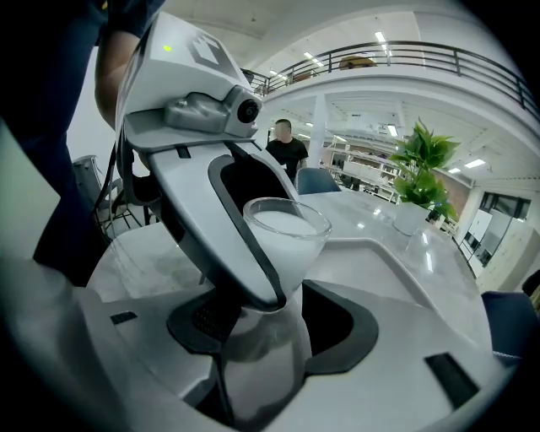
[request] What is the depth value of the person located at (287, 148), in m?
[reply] 1.419 metres.
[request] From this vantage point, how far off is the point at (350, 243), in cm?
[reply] 19.3 centimetres.
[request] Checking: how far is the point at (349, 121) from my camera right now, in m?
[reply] 1.797 metres.
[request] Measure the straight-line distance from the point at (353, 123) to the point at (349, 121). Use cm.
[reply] 9.5 centimetres.
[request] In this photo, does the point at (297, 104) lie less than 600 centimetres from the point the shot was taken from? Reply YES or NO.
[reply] YES.
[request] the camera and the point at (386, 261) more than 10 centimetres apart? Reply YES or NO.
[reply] YES.
